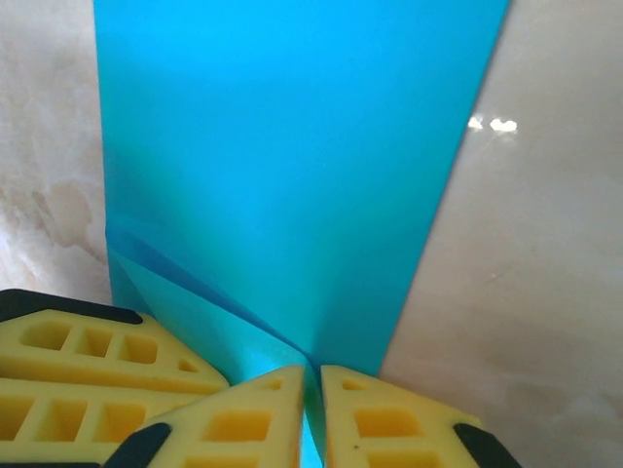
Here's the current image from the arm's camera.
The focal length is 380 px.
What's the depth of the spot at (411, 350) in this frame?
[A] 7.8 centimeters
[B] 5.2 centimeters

A

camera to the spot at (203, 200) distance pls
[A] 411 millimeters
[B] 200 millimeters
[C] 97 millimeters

C

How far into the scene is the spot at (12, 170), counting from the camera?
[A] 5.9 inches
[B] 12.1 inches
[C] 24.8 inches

A

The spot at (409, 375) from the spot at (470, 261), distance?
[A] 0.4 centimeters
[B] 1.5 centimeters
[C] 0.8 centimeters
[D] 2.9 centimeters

D

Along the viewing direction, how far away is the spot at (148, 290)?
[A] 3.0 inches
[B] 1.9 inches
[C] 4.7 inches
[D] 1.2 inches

C

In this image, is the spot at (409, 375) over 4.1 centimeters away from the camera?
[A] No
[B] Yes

B

